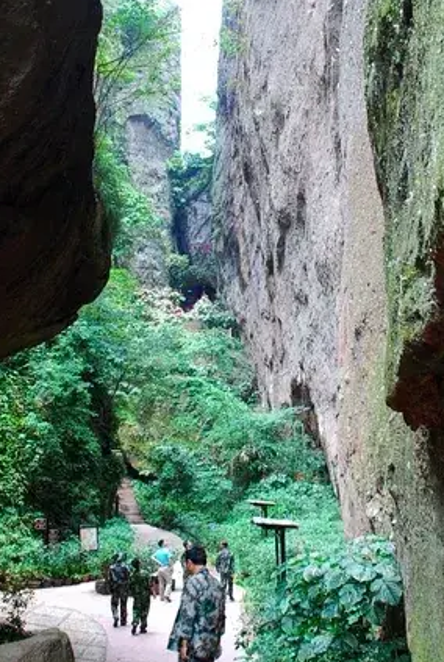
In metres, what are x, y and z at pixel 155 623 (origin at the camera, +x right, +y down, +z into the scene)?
(-1.00, 4.38, 12.98)

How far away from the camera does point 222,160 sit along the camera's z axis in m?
26.1

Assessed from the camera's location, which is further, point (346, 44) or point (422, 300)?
point (346, 44)

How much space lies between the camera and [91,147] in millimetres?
8833

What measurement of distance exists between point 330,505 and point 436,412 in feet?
30.5

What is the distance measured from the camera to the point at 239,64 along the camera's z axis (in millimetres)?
20208

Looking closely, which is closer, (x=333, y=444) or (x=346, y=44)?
(x=346, y=44)

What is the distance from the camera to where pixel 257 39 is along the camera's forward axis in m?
17.0

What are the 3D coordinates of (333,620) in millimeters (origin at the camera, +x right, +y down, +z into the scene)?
(847, 2180, 6503)

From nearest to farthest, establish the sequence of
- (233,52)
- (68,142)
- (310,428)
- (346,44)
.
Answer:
1. (68,142)
2. (346,44)
3. (310,428)
4. (233,52)

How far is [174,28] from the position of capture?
16926 millimetres

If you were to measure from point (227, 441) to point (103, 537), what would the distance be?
3.23 m

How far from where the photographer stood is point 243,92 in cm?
1975

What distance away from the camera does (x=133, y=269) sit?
29.8m

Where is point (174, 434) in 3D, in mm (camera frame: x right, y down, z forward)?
(-1169, 2531, 20771)

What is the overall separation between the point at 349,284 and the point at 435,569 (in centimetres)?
431

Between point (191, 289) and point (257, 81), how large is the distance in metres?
15.8

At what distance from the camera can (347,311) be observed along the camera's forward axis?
9.31 m

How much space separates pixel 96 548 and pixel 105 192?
827 centimetres

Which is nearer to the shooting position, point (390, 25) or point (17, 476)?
point (390, 25)

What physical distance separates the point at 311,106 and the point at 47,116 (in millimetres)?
6647

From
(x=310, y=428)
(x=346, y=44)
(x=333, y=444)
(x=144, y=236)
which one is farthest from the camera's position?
(x=144, y=236)

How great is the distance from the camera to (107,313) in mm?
19747
